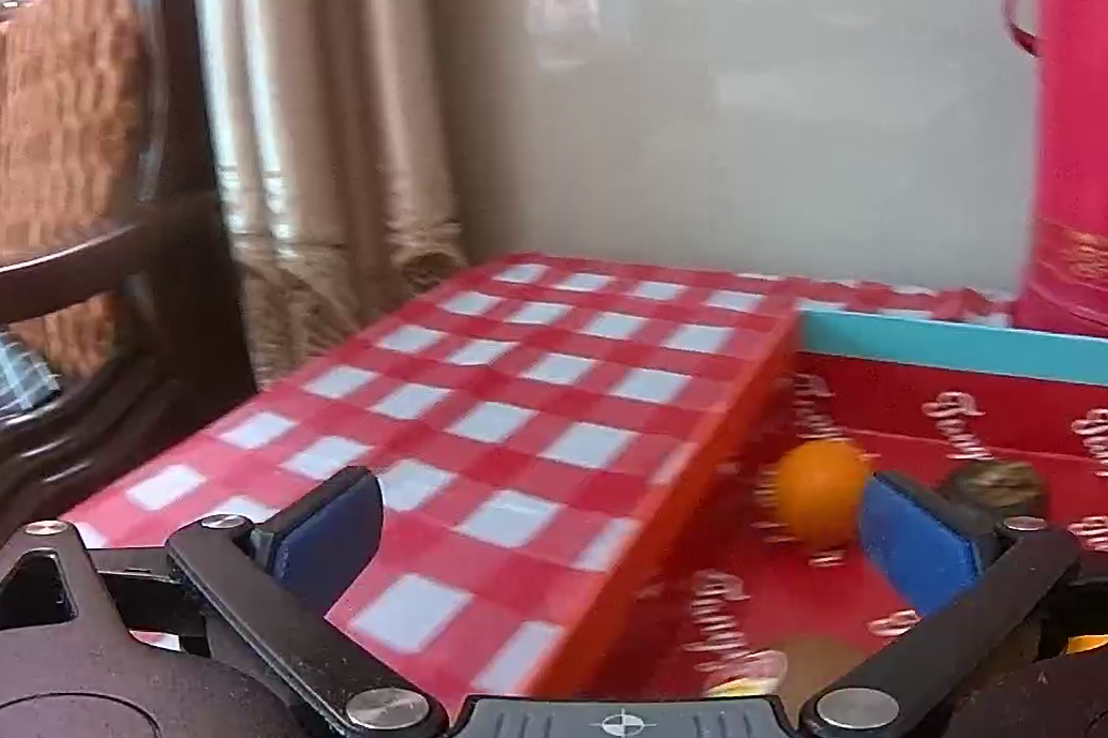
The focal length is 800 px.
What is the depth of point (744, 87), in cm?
55.5
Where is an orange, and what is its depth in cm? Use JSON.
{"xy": [823, 475], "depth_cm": 26.8}
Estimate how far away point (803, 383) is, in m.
0.35
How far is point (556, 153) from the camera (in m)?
0.64
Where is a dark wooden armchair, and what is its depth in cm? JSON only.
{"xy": [85, 195], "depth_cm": 68.6}
